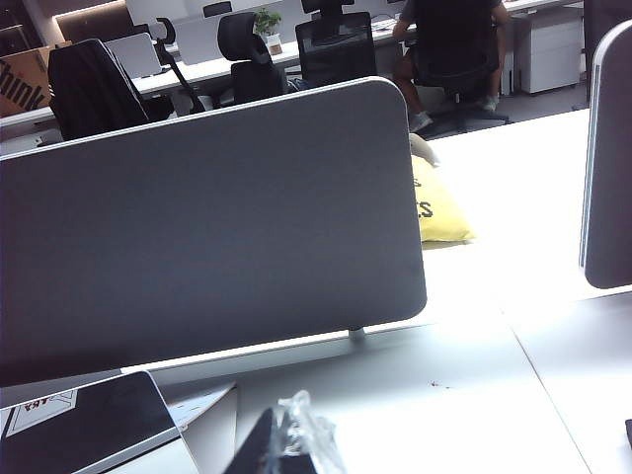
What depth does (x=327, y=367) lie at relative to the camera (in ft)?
1.970

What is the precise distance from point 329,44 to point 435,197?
2373 millimetres

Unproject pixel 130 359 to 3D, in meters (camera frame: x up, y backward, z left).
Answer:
(-0.176, -0.638, 0.270)

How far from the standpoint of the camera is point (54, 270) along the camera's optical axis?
56.9 centimetres

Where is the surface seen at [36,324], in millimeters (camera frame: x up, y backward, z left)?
(-120, -610, 386)

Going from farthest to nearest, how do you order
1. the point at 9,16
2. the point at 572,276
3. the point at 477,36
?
the point at 9,16, the point at 477,36, the point at 572,276

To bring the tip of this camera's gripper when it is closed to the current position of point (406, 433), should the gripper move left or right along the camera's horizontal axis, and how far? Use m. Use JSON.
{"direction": "right", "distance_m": 0.102}

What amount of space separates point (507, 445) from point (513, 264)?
32.5cm

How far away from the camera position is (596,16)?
199.5cm

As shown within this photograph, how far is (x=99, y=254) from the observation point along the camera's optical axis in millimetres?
558

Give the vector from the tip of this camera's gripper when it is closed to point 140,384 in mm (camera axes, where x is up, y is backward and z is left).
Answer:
(-70, -229, 121)

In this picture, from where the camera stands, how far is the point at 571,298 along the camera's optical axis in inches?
24.47

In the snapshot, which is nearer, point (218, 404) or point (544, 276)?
point (218, 404)

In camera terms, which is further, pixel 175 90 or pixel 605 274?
pixel 175 90

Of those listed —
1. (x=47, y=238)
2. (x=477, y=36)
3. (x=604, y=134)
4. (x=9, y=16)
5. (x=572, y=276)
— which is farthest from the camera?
(x=9, y=16)

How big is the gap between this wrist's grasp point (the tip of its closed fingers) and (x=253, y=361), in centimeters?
56.7

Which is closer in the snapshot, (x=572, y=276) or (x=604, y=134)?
(x=604, y=134)

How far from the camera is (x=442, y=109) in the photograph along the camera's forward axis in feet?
11.952

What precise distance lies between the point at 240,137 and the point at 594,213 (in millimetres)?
427

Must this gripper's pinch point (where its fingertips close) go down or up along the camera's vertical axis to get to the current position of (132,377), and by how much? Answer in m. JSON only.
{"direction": "down", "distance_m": 0.065}

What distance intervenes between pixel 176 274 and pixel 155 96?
3.187 m

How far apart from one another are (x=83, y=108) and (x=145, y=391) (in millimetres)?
2757

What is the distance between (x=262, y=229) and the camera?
1.780 feet

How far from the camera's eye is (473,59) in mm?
3240

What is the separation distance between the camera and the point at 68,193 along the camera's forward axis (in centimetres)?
52.0

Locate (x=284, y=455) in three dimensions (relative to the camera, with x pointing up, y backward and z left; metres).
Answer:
(-0.039, -0.080, 0.007)

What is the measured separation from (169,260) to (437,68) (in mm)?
3174
